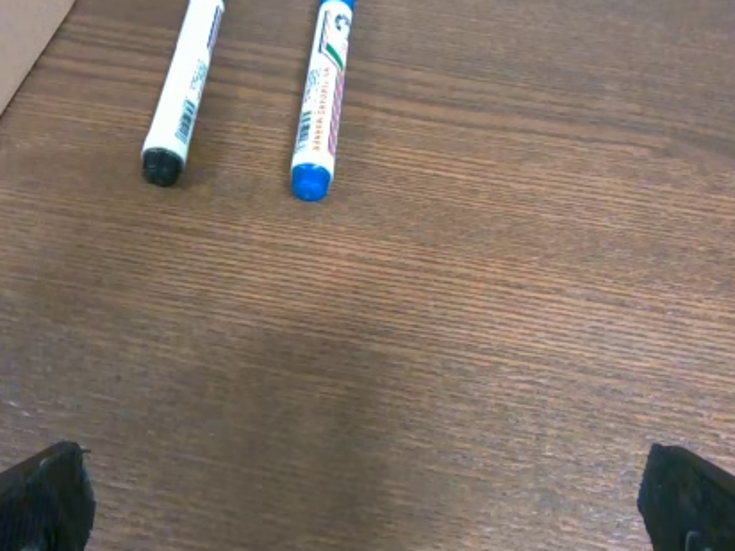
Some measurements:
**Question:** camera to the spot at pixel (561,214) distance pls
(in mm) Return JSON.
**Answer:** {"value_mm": 223}

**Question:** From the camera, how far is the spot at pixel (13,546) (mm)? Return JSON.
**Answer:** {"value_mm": 76}

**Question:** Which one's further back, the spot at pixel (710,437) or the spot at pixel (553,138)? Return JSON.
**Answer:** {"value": "spot at pixel (553,138)"}

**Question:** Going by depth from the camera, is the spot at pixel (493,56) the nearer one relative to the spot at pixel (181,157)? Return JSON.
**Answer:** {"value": false}

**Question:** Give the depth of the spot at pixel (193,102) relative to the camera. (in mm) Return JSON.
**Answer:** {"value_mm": 226}

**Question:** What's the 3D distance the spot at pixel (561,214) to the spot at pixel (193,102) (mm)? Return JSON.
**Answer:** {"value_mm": 150}

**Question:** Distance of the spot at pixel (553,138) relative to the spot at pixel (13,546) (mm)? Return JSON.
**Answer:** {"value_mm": 226}

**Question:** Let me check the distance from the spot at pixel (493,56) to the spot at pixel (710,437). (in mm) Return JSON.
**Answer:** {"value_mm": 179}

